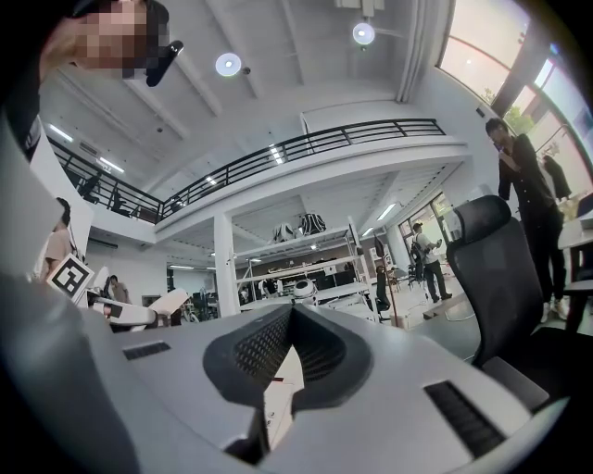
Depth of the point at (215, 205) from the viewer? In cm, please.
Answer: 231.5
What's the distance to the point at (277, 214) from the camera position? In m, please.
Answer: 3.274
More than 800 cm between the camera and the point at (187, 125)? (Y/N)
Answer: N
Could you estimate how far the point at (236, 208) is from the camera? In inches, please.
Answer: 87.2
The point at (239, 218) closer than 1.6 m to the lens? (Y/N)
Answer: N
